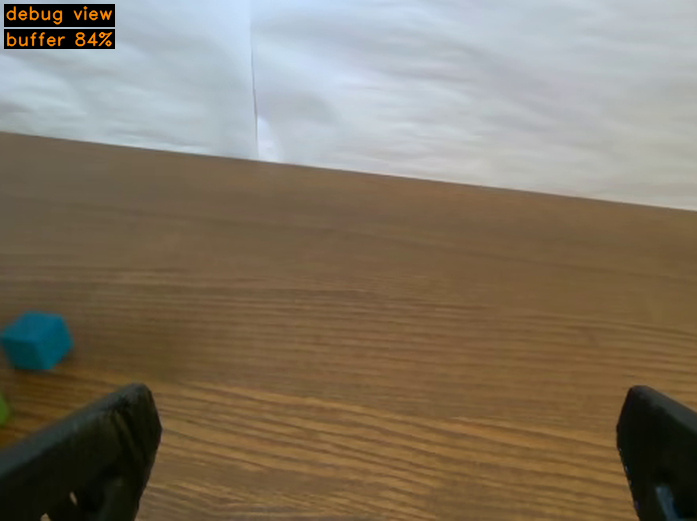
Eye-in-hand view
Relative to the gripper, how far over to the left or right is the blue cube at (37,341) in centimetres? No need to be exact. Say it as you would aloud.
Left: twenty-three centimetres
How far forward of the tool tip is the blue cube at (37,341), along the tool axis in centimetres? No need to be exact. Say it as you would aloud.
Seventeen centimetres
